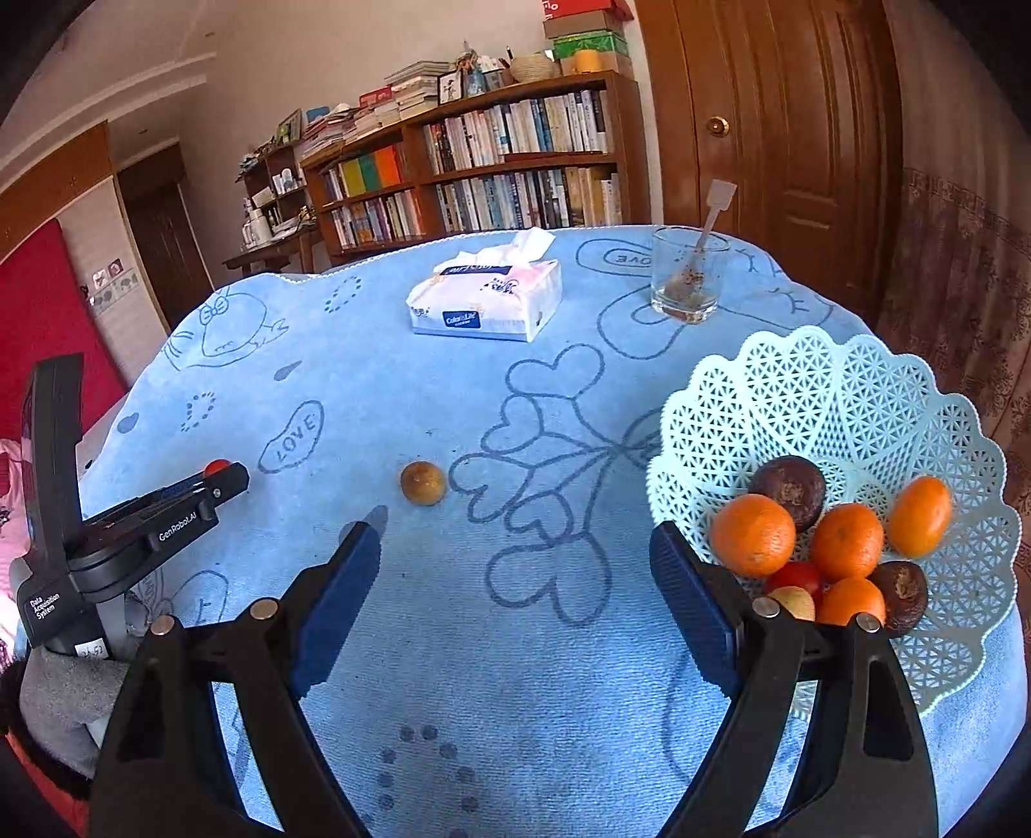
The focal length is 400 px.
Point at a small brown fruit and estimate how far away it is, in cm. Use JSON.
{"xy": [422, 482], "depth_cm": 21.3}
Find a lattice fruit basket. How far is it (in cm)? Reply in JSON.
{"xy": [838, 387], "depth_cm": 18.3}
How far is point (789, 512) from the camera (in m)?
0.151
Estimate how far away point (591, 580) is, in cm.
17.3
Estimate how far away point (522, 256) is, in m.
0.333
